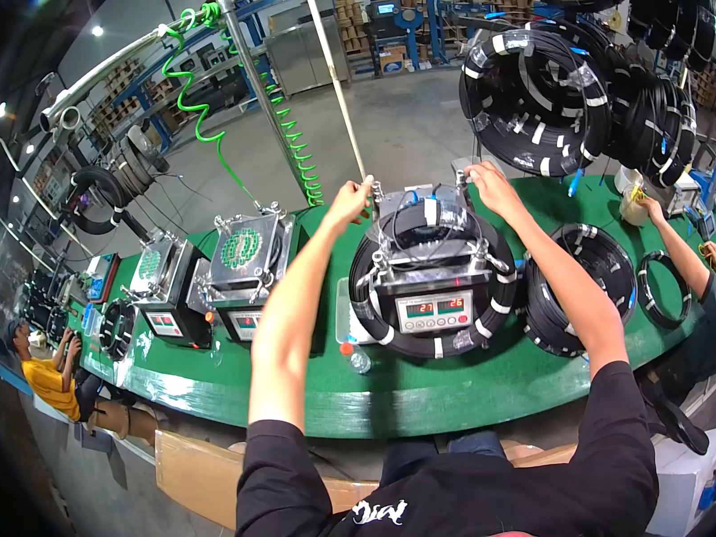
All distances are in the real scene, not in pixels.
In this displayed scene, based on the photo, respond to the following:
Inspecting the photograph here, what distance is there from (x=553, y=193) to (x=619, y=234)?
29.3 centimetres

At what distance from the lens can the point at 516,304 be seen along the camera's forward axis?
59.0cm

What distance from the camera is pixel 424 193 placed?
53.1 centimetres

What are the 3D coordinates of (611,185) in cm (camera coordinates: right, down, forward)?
(99.2, -31.2, 69.9)

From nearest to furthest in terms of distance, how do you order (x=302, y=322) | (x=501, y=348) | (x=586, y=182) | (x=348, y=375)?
(x=302, y=322) → (x=501, y=348) → (x=348, y=375) → (x=586, y=182)

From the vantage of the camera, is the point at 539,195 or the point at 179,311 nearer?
the point at 179,311

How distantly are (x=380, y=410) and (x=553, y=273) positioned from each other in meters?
0.482

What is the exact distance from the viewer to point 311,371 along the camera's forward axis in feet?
2.228

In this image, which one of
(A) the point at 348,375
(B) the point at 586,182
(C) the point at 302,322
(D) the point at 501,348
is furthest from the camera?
(B) the point at 586,182

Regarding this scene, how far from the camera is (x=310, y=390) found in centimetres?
65.5

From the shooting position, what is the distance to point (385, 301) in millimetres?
546

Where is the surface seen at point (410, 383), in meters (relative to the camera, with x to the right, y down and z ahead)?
(0.120, 0.275, 0.609)

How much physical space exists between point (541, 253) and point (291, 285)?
37.7 cm

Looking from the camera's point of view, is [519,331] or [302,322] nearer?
[302,322]

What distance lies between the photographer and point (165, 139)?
478.1cm

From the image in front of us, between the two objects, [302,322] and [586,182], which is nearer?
[302,322]

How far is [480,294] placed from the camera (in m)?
0.533

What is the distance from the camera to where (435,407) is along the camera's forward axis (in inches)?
22.13

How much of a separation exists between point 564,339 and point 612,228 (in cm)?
53.0

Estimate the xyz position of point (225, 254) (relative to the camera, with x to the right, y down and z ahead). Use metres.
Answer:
(-0.307, -0.028, 0.582)

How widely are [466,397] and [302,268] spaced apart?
0.474 metres

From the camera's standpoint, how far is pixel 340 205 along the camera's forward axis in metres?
0.495

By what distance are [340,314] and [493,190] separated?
18.06 inches
